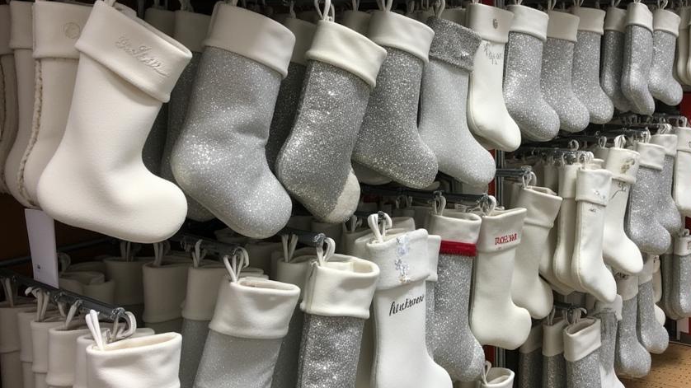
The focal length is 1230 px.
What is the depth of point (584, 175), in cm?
361.4
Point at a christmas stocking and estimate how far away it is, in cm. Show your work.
Position in the image: (115, 145)
Endpoints: (107, 233), (126, 15)
Size in pixels = √((126 − 107)² + (233 − 15)²) = 219 px
True size ≈ 40.6 cm
Depth = focal length × true size ÷ size in pixels = 1230 × 40.6 ÷ 219 = 228.0 cm
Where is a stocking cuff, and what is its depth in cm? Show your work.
Position in the image: (133, 50)
Endpoints: (86, 22), (178, 78)
Size in pixels = √((178 − 86)² + (78 − 22)²) = 108 px
True size ≈ 19.9 cm
Depth = focal length × true size ÷ size in pixels = 1230 × 19.9 ÷ 108 = 226.6 cm
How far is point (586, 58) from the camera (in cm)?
387.3
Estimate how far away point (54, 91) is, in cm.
237.7
